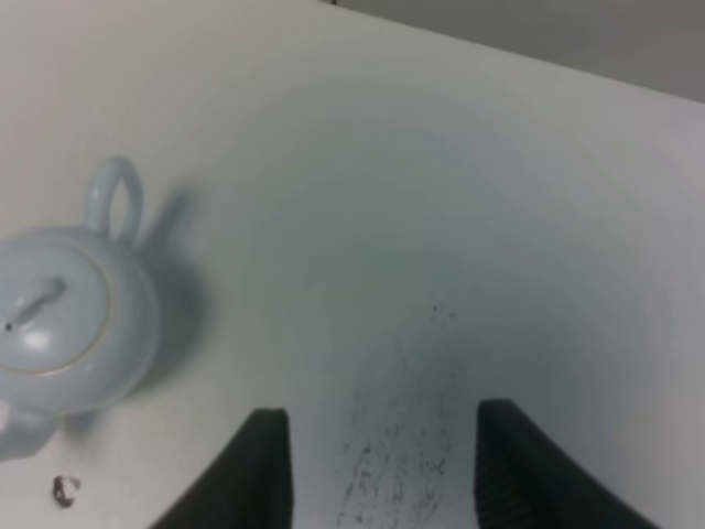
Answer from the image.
1. Of the right or left border of the picture, which does the teapot @ (79, 305) sit nearer to?
A) left B) right
A)
2. Which side of the gripper, from the camera's view, would an incorrect description put the teapot @ (79, 305) on, left or right?
A) left B) right
B)
3. To reach the handle @ (116, 170) from the image centre, should the gripper move away from or towards the image's left edge?
A) towards B) away from
A)
4. If this photo were printed mirror-reversed across a two-page spread, which page would the handle @ (116, 170) be on, right or left?
A) left B) right
B)
